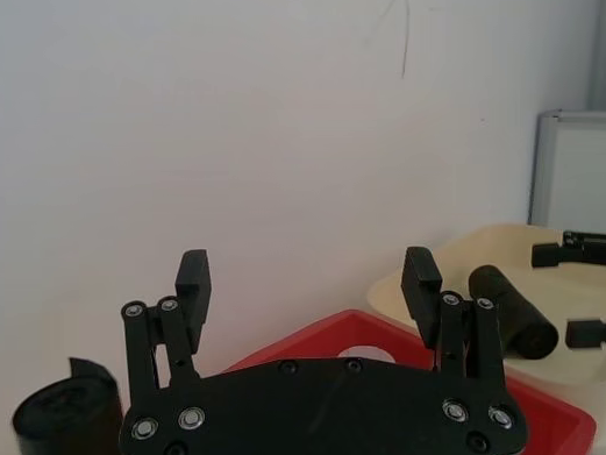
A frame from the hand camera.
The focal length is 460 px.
Which one's further back, point [215, 156] or point [399, 281]?
=> point [399, 281]
What is the direct line distance between point [399, 281] and point [69, 166] (inches)? Just the number.
=> 14.7
I need the actual distance from point [291, 270] to point [99, 416], not the on-screen one. Measure in inches. Just the number.
=> 12.7
